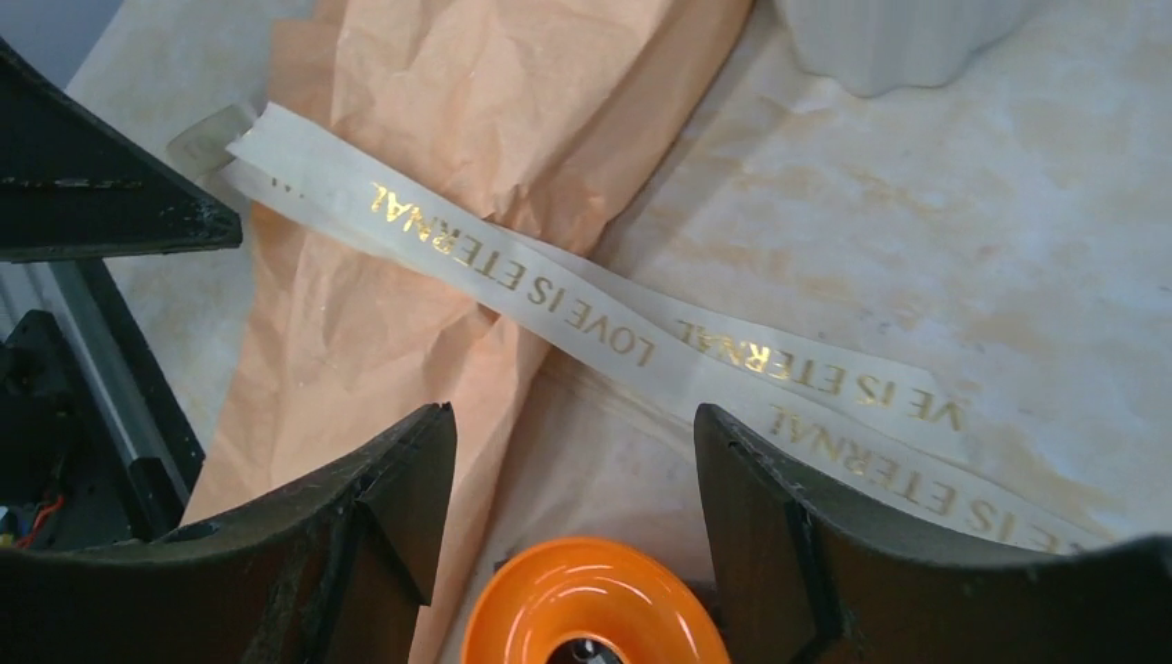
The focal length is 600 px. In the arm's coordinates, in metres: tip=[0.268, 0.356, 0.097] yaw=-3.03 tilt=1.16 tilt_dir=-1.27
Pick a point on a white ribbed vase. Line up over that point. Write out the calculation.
White ribbed vase: at (885, 44)
Spot straight below the gripper: (658, 443)
Error right in the picture ~ 0.088 m
Error up in the picture ~ 0.119 m
Picture right, in the arm's axes = (cos(yaw), sin(yaw)) = (cos(-3.03), sin(-3.03)) = (-0.994, -0.111)
Picture up, in the arm's axes = (-sin(yaw), cos(yaw)) = (0.111, -0.994)
Move = error right * picture right + error up * picture up = 0.088 * (-0.994, -0.111) + 0.119 * (0.111, -0.994) = (-0.074, -0.128) m
Goal = tip + move = (0.268, 0.356) + (-0.074, -0.128) = (0.194, 0.228) m
Distance to move = sqrt((-0.074)**2 + (-0.128)**2) = 0.148 m
Lined up to begin with (within 0.02 m)? 0.148 >= 0.02, so no
